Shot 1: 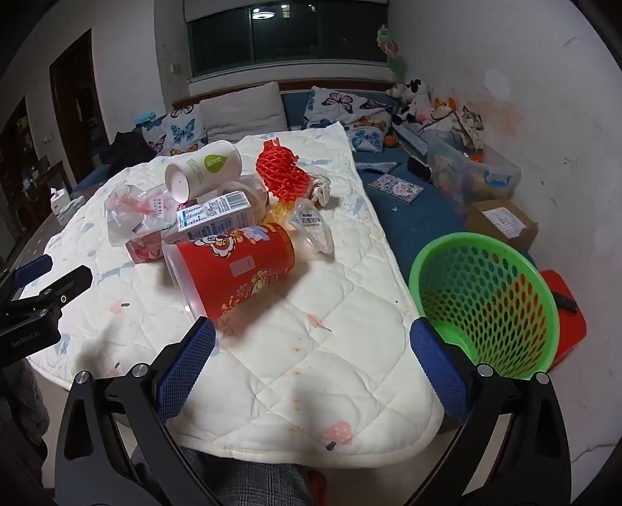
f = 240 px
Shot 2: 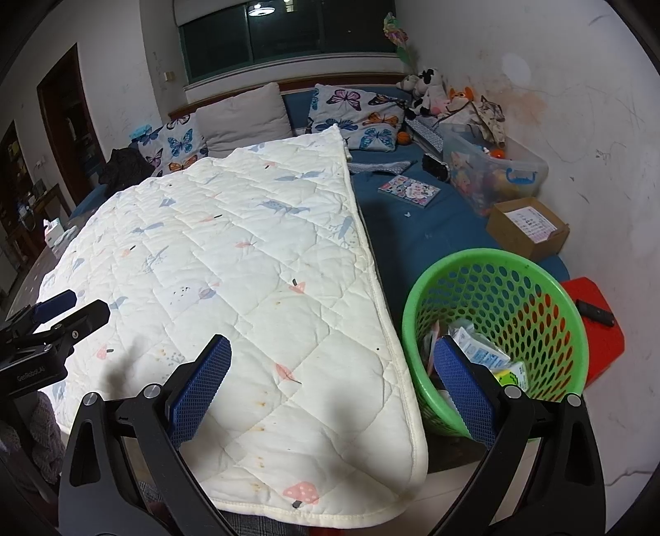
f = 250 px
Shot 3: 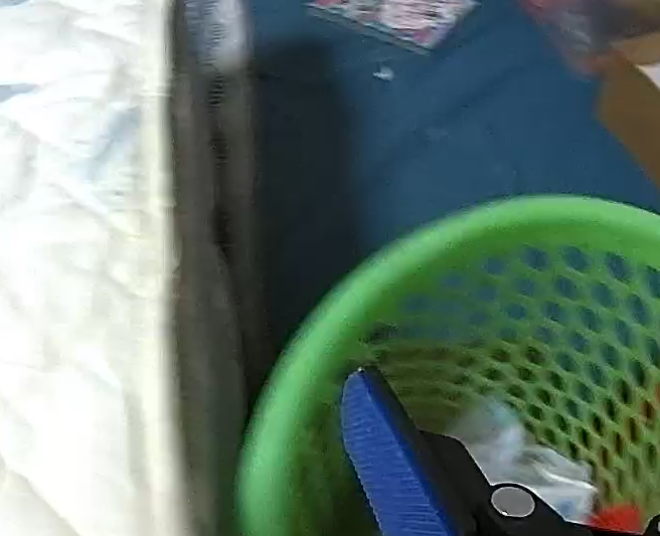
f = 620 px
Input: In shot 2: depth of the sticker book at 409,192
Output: 943 mm
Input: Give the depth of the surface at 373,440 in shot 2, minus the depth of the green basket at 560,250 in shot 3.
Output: -140 mm
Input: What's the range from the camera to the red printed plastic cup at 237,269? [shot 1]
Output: 190 mm
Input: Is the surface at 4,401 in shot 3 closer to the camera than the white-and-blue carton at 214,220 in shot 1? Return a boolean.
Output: true
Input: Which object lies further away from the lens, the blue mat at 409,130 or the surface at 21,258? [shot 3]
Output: the blue mat at 409,130
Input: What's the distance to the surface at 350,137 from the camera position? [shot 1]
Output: 1373 mm
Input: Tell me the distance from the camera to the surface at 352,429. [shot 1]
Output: 142 mm
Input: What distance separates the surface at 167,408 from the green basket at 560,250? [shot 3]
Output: 204 mm
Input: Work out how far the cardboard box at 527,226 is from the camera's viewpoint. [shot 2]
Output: 665 mm
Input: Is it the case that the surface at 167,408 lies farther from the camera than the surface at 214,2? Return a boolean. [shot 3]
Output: false
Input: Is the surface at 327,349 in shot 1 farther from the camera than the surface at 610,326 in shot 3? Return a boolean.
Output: false
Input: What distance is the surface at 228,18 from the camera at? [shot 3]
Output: 881 mm
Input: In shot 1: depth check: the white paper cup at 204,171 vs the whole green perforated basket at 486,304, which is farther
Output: the whole green perforated basket
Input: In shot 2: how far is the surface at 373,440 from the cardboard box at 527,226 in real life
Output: 851 mm
